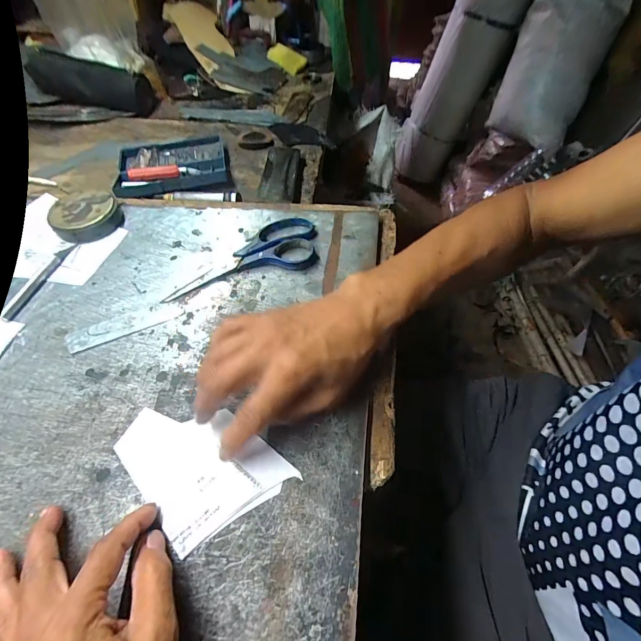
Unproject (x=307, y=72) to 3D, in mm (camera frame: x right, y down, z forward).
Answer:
(-28, -556, 799)

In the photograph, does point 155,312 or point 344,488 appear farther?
point 155,312

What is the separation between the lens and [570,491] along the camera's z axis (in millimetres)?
273

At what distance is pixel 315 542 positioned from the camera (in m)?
0.243

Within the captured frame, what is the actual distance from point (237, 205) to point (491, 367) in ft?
4.240

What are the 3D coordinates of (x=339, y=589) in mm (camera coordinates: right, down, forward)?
(12, 172, 227)

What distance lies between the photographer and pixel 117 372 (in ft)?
1.061

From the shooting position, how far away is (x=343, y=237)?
40.4 cm

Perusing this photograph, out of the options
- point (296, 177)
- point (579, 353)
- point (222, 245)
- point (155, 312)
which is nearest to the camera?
point (155, 312)

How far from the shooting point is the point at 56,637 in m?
0.174

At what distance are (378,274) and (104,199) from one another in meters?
0.357

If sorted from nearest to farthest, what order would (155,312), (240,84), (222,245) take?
(155,312), (222,245), (240,84)

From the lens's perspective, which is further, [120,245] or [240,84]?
[240,84]

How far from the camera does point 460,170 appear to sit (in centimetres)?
177.6

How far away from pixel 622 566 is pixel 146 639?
0.924 feet

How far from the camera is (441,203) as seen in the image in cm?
194.0

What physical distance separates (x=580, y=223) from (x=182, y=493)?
1.248 ft

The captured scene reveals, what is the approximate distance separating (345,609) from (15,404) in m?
0.311

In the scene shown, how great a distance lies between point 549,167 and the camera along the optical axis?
1383 mm

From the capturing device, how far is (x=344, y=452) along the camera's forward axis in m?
0.274

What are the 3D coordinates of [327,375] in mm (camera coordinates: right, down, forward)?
(5, 38, 246)

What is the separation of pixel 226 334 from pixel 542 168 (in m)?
1.575

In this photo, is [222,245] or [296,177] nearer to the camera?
[222,245]
